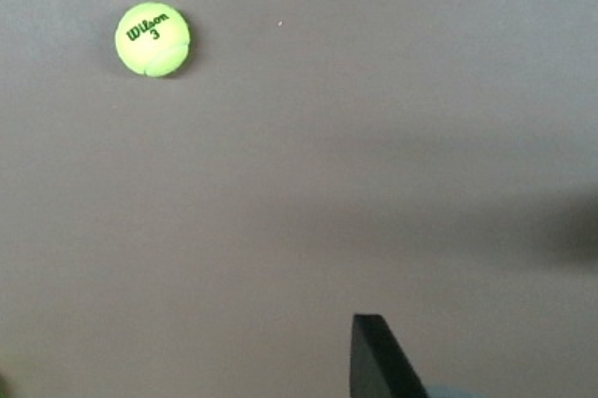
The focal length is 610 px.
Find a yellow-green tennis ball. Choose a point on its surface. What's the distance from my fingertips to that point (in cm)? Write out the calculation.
Where the fingertips would meet: pixel (173, 347), depth ≈ 16.4 cm
Yellow-green tennis ball: pixel (152, 32), depth ≈ 54.3 cm
Forward = object depth - fingertip depth = 54.3 - 16.4 = 37.9 cm
Right of the fingertips ≈ -4.2 cm
Down from the fingertips ≈ -13.9 cm
Distance = √(forward² + right² + down²) = √(37.9² + (-4.2)² + (-13.9)²) = 40.6 cm
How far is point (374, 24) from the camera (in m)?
0.594
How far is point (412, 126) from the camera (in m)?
0.602
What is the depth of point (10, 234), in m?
0.632
